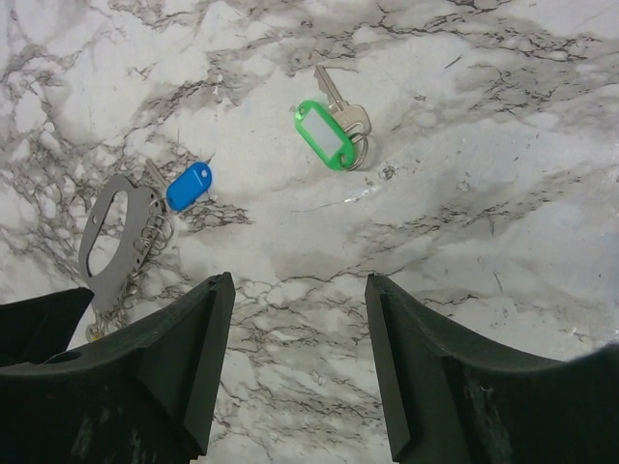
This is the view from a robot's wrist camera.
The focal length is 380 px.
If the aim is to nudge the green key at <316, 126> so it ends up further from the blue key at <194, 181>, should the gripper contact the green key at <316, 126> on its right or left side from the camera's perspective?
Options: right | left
left

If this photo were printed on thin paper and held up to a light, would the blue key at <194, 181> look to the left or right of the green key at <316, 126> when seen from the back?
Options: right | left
right

